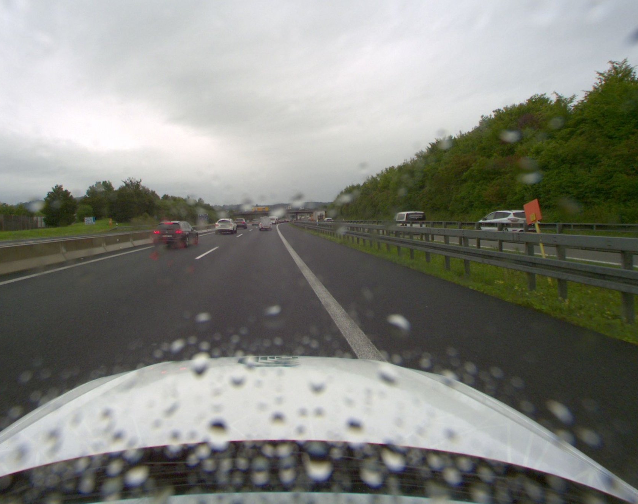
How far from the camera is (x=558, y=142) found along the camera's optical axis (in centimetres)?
3142

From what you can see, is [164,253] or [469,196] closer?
[164,253]

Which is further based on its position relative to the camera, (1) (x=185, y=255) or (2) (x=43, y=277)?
(1) (x=185, y=255)

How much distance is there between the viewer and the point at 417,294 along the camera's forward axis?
7697 mm

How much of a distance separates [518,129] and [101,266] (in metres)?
45.8

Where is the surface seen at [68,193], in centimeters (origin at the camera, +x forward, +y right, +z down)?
(5915, -4498, -1002)

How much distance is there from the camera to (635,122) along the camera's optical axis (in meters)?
27.7

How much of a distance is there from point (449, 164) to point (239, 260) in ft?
130

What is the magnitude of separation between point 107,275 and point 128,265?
198 cm

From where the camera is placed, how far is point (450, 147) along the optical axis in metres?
58.6

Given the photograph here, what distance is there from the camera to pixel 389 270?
11.1m

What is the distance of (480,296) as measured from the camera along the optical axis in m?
7.55

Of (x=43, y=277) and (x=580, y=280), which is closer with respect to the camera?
(x=580, y=280)

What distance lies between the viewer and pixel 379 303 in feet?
21.8

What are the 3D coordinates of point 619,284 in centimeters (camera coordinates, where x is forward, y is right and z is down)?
(582, 402, 40)

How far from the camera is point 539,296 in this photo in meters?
8.03

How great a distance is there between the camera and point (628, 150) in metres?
25.4

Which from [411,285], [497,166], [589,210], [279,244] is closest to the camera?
[411,285]

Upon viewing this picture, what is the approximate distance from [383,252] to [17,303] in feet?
41.3

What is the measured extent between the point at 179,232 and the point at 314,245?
24.2 ft

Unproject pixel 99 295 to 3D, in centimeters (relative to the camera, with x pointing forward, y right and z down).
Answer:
(712, -458, 91)

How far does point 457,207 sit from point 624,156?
63.6ft

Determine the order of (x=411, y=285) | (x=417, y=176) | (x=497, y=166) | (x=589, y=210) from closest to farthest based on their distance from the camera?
(x=411, y=285), (x=589, y=210), (x=497, y=166), (x=417, y=176)
